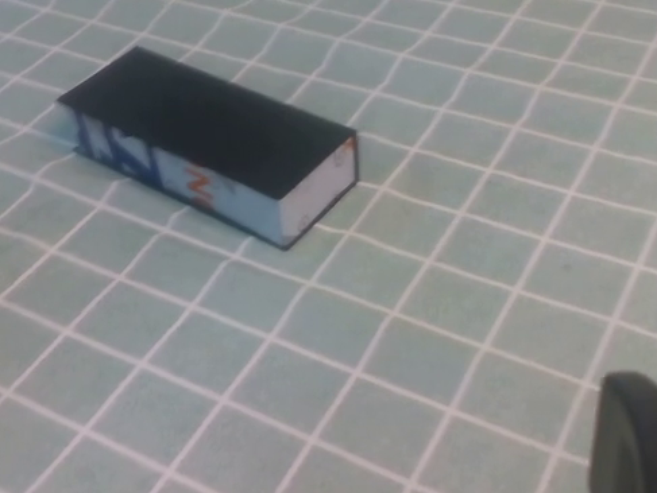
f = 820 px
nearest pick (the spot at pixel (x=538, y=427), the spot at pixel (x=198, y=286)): the spot at pixel (x=538, y=427)
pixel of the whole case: (x=211, y=142)
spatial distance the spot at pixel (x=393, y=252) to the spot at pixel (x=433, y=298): 4.2 centimeters
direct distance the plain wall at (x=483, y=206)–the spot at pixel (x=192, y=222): not in frame
